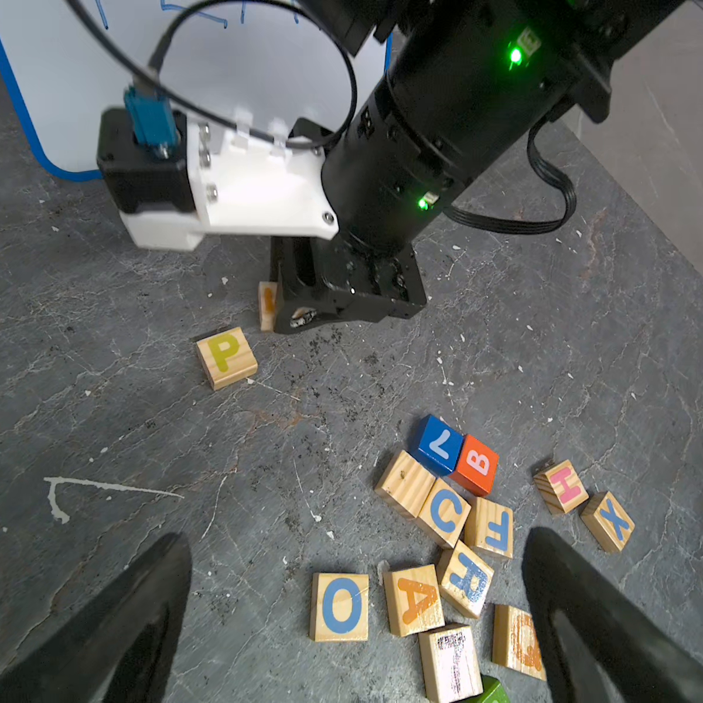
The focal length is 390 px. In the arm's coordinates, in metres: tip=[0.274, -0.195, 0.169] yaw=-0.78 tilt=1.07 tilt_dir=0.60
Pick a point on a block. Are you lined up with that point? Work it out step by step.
Block: at (413, 599)
Spot straight below the gripper: (269, 584)
Offset right in the picture ≈ 0.082 m
Offset up in the picture ≈ -0.008 m
Picture right, in the arm's axes = (cos(yaw), sin(yaw)) = (cos(-0.78), sin(-0.78)) = (0.711, -0.703)
Picture up, in the arm's axes = (-sin(yaw), cos(yaw)) = (0.703, 0.711)
Move = offset right × picture right + offset up × picture up = 0.082 × (0.711, -0.703) + (-0.008) × (0.703, 0.711) = (0.053, -0.063) m
New position = tip + move = (0.274, -0.195) + (0.053, -0.063) = (0.327, -0.258) m
Distance to move = √(0.053² + (-0.063)²) = 0.082 m
Lined up (within 0.02 m)? 0.082 ≥ 0.02, so no
